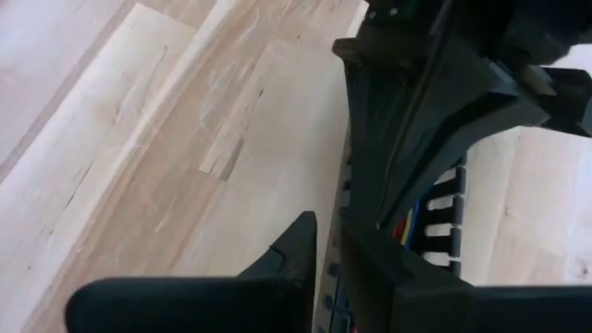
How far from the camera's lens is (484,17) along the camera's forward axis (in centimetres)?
10.7

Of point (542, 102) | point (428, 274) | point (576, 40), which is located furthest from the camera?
point (542, 102)

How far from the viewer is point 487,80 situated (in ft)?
0.386

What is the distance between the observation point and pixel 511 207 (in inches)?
7.34

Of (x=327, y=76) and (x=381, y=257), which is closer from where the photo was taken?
(x=381, y=257)

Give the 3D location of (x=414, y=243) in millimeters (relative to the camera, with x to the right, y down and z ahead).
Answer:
(64, 42, 162)

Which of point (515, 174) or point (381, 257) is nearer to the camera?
point (381, 257)

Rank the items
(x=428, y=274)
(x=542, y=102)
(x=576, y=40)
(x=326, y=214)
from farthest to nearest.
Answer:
(x=326, y=214), (x=542, y=102), (x=576, y=40), (x=428, y=274)

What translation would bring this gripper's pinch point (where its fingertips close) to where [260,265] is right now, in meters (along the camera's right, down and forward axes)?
(-0.018, 0.003, -0.044)

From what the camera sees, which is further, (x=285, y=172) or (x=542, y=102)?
(x=285, y=172)

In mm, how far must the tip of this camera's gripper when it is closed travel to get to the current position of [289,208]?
64

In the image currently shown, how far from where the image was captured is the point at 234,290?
34 mm

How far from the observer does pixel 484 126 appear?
0.133m

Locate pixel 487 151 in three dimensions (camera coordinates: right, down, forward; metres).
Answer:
(0.125, -0.010, 0.194)

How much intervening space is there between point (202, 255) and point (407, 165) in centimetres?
11.5

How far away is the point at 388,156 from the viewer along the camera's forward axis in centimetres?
14.1

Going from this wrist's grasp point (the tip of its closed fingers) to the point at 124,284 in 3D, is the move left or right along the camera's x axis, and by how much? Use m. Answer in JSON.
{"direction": "left", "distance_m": 0.031}

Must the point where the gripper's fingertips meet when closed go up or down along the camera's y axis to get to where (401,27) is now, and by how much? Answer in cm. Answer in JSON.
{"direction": "up", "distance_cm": 7.5}

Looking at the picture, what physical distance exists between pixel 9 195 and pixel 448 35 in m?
0.220

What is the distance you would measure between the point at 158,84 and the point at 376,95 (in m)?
0.128

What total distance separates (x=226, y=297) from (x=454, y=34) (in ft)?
0.381

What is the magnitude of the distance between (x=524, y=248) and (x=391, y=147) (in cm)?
11.8

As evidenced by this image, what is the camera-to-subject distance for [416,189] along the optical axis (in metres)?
0.144

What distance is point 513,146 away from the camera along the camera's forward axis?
19.8cm

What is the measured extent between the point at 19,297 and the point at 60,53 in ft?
0.446

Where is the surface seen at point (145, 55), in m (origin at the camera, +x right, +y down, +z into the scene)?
(-0.093, -0.069, 0.184)

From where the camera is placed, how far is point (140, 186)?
0.540 feet
